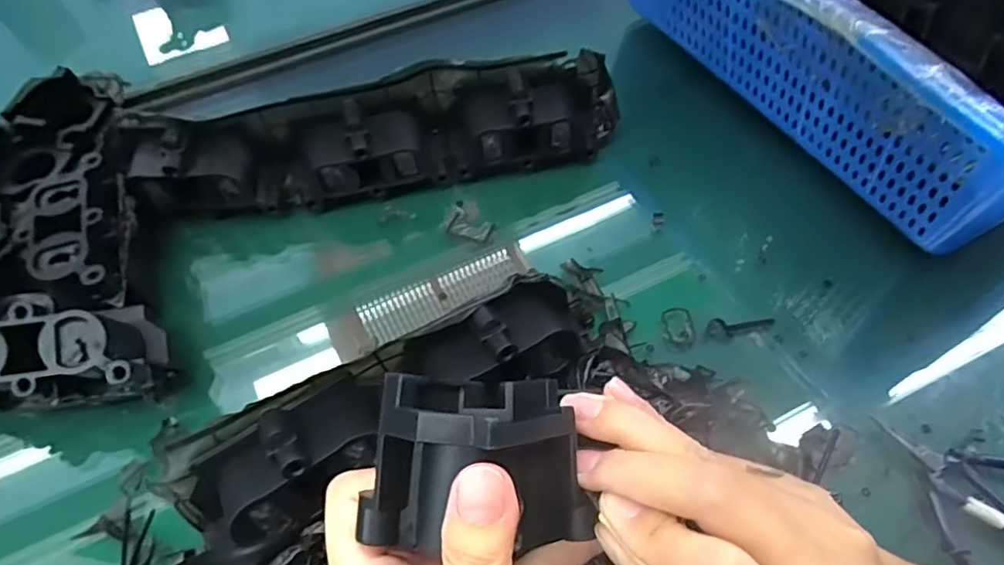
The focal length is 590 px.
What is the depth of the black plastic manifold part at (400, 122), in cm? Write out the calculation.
Edge pixels: (126, 177), (616, 91)
True size ~ 32.7 cm
Apparent size = sqrt((616 - 126)**2 + (177 - 91)**2) = 497 px
Distance = focal length * true size / apparent size = 590 * 32.7 / 497 = 38.8 cm
